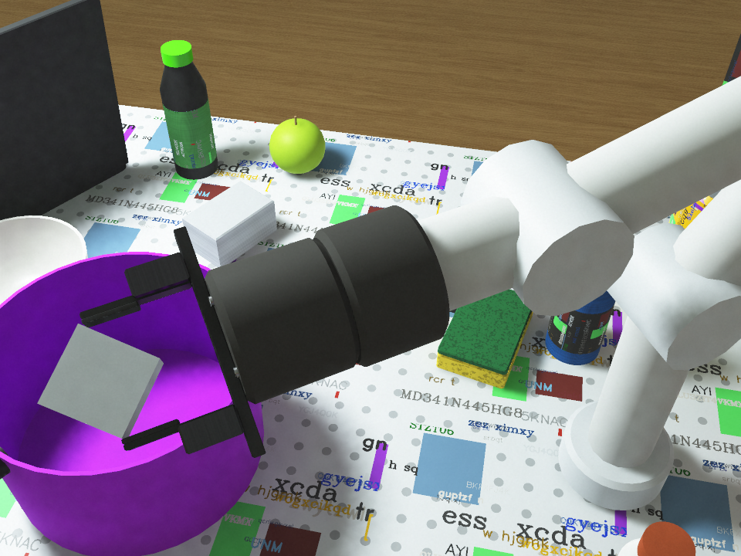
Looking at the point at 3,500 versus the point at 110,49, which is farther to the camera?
the point at 110,49

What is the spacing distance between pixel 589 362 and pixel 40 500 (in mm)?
449

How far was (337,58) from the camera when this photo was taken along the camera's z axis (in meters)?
2.309

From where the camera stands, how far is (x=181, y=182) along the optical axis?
88.3 centimetres

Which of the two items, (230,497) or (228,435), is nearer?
(228,435)

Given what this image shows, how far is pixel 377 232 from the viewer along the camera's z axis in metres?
0.371

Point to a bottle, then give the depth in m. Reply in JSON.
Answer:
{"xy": [187, 113], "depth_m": 0.827}

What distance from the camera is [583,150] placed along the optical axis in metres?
2.009

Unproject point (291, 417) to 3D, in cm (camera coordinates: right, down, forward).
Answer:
(-6.5, 11.4, 66.7)

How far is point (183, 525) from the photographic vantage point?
57.4cm

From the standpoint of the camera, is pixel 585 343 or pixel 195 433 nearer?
pixel 195 433

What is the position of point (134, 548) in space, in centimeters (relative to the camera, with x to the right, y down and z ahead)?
(-16.6, 19.0, 57.3)

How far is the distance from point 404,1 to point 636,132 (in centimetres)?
228.6

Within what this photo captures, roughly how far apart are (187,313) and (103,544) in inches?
7.60

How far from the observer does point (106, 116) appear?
0.831 m

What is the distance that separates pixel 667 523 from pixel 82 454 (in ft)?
1.410

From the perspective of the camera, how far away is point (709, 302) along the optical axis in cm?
45.8

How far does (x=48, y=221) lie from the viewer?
0.756 metres
